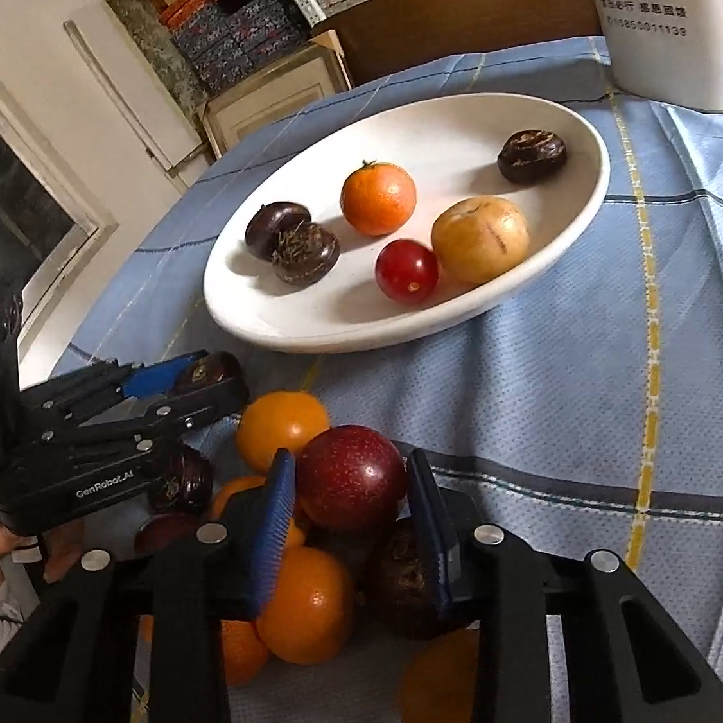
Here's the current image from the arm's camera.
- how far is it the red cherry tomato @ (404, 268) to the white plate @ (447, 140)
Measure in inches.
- 6.8 inches
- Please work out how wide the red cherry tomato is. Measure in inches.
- 1.1 inches
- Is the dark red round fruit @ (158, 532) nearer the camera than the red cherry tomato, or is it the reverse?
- the dark red round fruit
